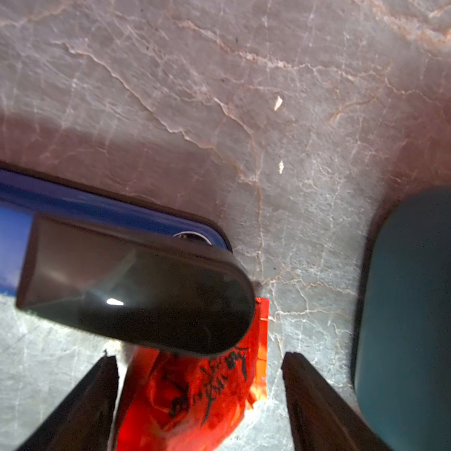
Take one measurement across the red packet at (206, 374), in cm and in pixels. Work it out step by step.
Physical span: about 5.1 cm
Opposite edges: (127, 374), (265, 374)
Span in the image = 265 - 127 = 138 px
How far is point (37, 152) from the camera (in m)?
0.108
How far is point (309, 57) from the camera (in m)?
0.126
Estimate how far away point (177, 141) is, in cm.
11.9
